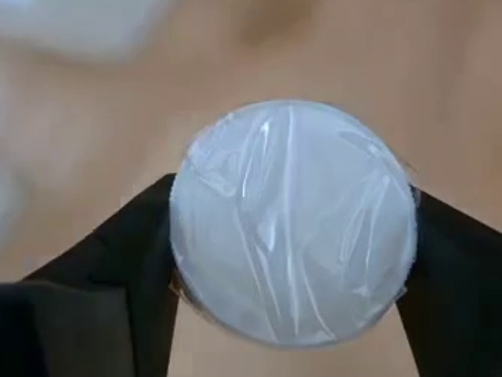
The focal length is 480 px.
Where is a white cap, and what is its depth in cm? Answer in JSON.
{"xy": [294, 200], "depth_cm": 8.8}
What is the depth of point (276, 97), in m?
0.277
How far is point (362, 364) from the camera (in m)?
0.190
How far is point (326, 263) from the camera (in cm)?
8.4
